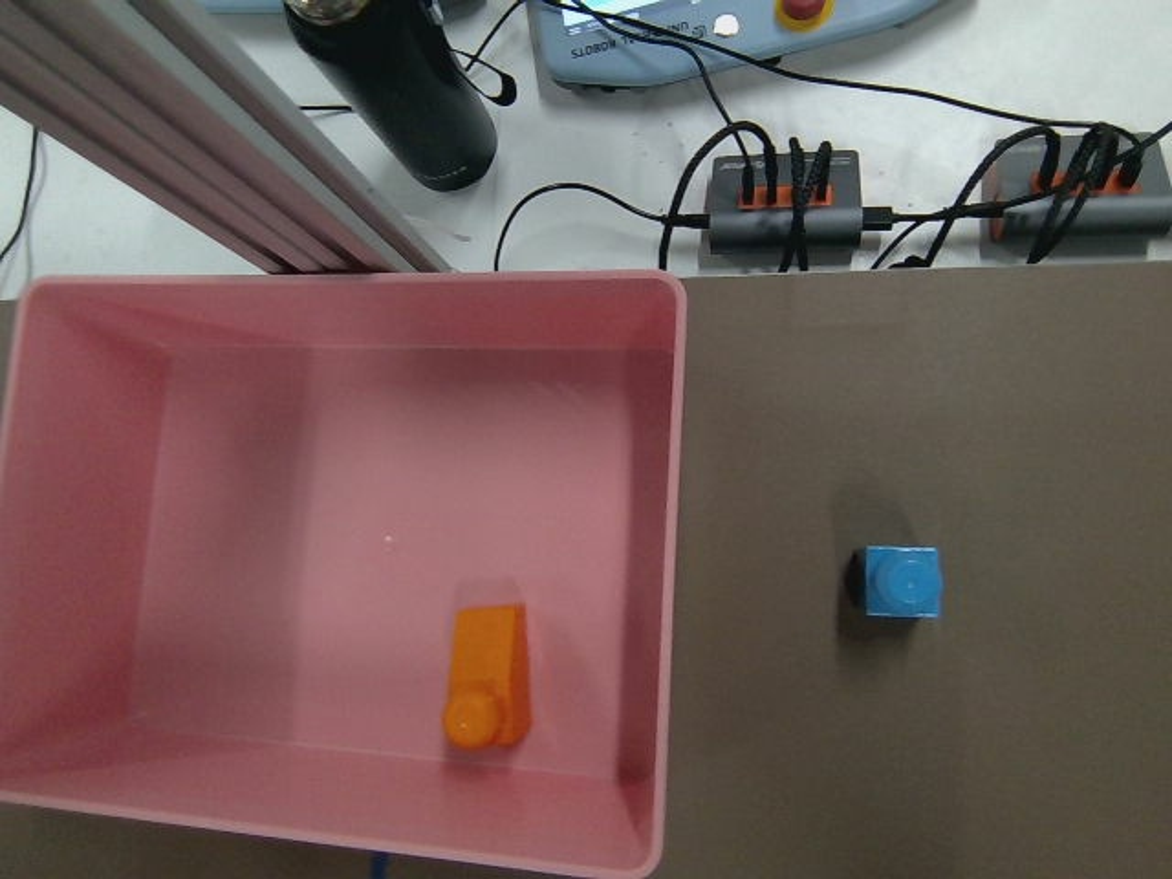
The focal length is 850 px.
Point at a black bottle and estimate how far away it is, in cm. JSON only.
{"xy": [379, 50], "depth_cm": 45.0}
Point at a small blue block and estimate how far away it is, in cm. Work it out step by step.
Position in the image: (901, 575)
Edges: (903, 548), (903, 616)
Span in pixels = 616 - 548 = 68 px
Actual span ≈ 2.9 cm
Depth = focal length * actual span / span in pixels = 850 * 2.9 / 68 = 36.2 cm
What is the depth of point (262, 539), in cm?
47.6
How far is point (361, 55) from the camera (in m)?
0.448
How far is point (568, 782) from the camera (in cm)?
41.6
